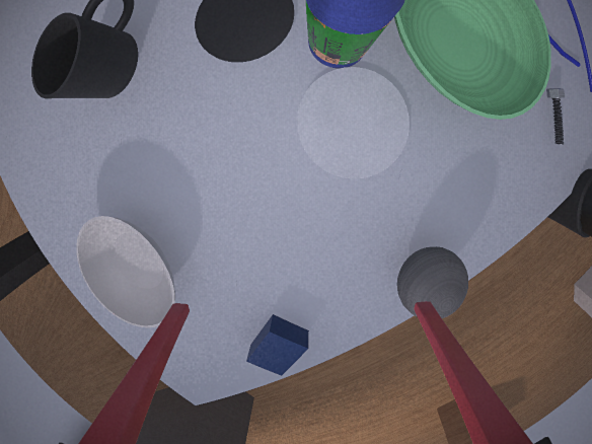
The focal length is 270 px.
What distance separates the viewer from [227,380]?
330mm

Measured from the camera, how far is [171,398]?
1.346 meters

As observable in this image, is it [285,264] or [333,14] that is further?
[285,264]

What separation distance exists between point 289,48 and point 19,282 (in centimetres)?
143.3

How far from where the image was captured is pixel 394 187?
222mm

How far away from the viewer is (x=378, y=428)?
5.144 feet

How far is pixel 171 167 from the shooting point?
22.8 centimetres

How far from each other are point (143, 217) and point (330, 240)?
0.624ft

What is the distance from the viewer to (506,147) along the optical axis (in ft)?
0.651

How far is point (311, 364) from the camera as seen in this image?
0.305 meters

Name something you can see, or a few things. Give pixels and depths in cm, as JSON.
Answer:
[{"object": "bottle", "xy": [350, 13], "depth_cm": 8.8}, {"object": "mug", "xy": [94, 57], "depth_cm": 13.8}, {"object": "ball", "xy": [433, 280], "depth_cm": 18.8}, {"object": "coaster", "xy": [353, 123], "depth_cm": 20.2}, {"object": "bowl", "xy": [126, 271], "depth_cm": 26.9}, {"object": "block", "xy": [278, 346], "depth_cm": 25.9}]

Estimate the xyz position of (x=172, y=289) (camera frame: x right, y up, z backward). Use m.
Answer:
(-0.115, -0.063, -0.229)

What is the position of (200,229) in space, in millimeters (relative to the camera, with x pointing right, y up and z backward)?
(-92, -7, -248)

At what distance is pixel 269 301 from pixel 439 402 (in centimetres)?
199.2

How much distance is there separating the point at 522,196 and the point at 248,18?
31.5 cm

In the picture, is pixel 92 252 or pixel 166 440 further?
pixel 166 440

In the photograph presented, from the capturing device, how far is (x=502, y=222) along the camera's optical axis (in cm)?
22.5

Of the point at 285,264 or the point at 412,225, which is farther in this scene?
the point at 285,264
